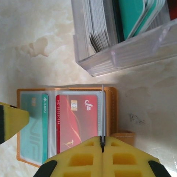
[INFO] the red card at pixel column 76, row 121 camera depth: 15.2 cm
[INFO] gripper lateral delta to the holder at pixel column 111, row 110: right 0.7 cm
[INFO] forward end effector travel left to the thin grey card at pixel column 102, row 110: 3.7 cm
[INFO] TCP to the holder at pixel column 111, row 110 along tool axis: 4.2 cm
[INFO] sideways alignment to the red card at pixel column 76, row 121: left 2.7 cm
